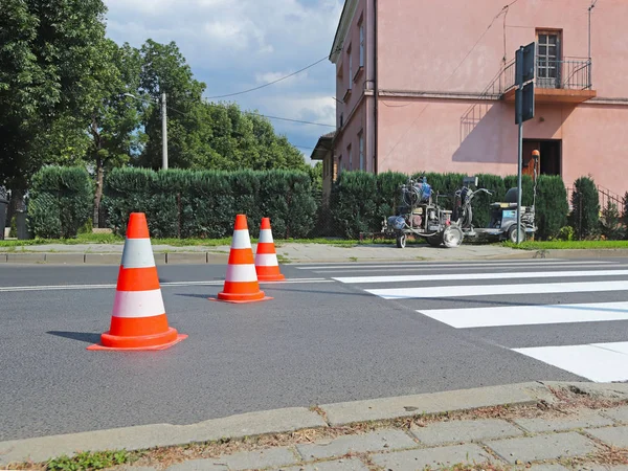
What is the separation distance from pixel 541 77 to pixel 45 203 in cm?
1712

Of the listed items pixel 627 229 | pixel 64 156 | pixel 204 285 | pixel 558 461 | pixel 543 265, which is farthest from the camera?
pixel 64 156

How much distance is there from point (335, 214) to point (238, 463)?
1434cm

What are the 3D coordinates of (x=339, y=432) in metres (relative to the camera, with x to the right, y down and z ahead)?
(0.12, 0.90, 2.42)

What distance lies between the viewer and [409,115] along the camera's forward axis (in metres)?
18.8

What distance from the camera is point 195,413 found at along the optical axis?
2705 millimetres

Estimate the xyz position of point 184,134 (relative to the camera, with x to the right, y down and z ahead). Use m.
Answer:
(-9.31, -7.27, 38.09)

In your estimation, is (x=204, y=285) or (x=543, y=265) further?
(x=543, y=265)

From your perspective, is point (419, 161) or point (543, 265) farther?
point (419, 161)

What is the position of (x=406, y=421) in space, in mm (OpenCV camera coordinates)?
(446, 895, 2549)

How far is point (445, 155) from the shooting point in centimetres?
1894

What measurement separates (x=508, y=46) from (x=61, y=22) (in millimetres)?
14983

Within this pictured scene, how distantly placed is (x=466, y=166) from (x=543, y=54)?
507cm

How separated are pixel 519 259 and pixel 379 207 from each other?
5150 millimetres

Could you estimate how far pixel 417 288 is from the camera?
6.81m

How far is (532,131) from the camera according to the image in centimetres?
1927

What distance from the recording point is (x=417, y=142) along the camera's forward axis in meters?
18.8

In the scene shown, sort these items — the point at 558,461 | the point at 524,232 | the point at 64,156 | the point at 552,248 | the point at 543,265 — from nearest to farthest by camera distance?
1. the point at 558,461
2. the point at 543,265
3. the point at 552,248
4. the point at 524,232
5. the point at 64,156

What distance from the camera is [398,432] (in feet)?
7.96

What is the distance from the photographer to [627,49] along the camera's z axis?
63.7ft

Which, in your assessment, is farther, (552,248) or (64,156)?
(64,156)

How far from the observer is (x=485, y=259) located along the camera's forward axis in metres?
11.8

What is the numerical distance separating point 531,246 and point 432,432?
11704 mm
